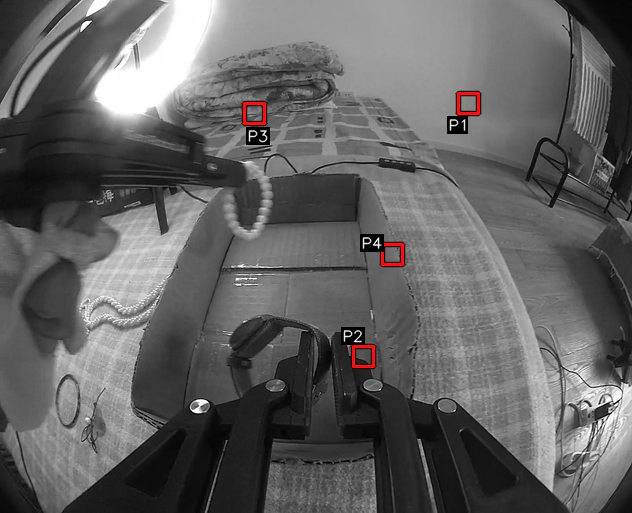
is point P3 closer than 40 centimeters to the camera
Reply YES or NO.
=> NO.
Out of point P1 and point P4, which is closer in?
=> Point P4.
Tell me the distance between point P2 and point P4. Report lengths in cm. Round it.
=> 8 centimeters.
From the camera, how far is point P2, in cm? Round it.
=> 18 centimeters.
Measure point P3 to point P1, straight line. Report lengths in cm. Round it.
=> 130 centimeters.
